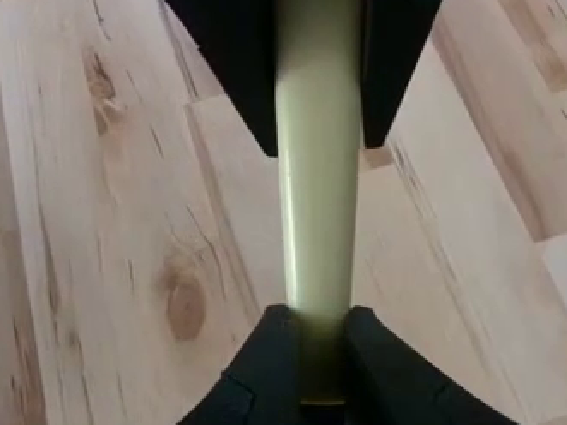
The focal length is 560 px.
**Question:** For this image, determine the depth of pixel 0,389.
**Answer:** 8.8 inches

**Question:** Give the range difference of pixel 226,211 relative to pixel 286,124.
**Answer:** 5.9 inches

**Question:** Check which of pixel 369,43 and pixel 95,249 is farther from the camera.
**Answer:** pixel 95,249

**Question:** From where this photo was taken, how far away is pixel 149,341?
**Answer:** 9.1 inches

**Question:** How far into the scene is pixel 418,275, counting from the camera?
**Answer:** 9.4 inches

